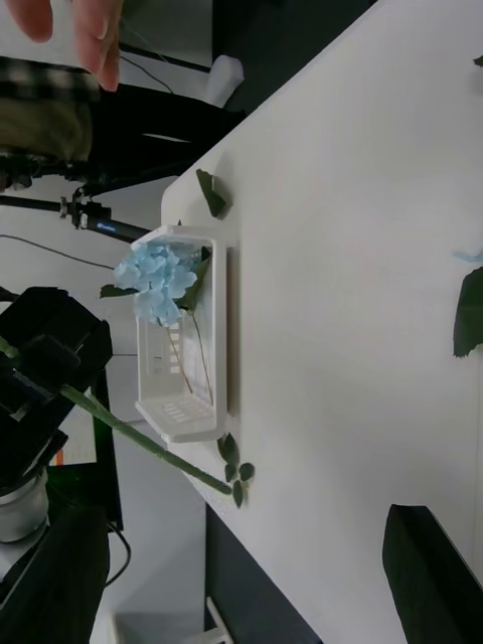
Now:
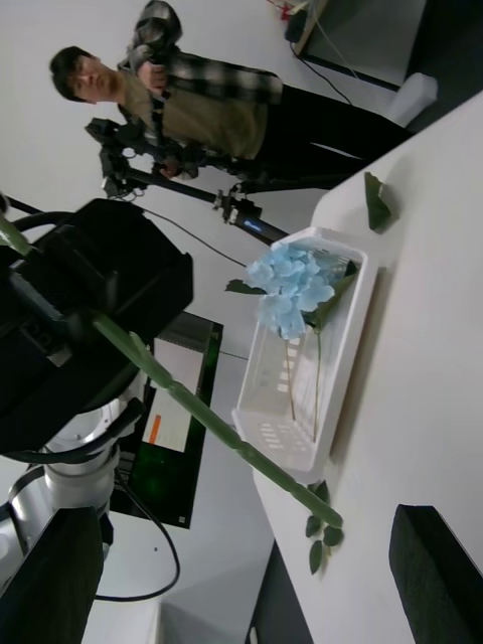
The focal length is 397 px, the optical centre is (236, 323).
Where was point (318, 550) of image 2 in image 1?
[238, 488]
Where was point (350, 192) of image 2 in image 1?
[189, 185]
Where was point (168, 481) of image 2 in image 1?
[89, 494]
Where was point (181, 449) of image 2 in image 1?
[93, 459]
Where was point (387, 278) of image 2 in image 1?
[236, 255]
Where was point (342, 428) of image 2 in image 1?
[232, 386]
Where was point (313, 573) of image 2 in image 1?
[239, 506]
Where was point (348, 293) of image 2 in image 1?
[208, 274]
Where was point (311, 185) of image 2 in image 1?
[152, 178]
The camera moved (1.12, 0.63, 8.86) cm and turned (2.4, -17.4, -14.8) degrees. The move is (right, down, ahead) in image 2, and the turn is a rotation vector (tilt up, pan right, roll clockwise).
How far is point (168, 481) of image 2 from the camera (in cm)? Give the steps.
Same point in image 1: (89, 494)
Lens distortion: small
With the camera's turn undone = (89, 494) rotated by (-2.4, 17.4, 14.8) degrees = (176, 474)
Disparity in x = 176 − 168 = 8 px, too small to triangulate
Depth ≈ 164.0 cm
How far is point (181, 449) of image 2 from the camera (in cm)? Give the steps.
Same point in image 1: (93, 459)
Lens distortion: small
With the camera's turn undone = (93, 459) rotated by (-2.4, 17.4, 14.8) degrees = (187, 444)
Disparity in x = 187 − 181 = 6 px, too small to triangulate
Depth ≈ 172.7 cm
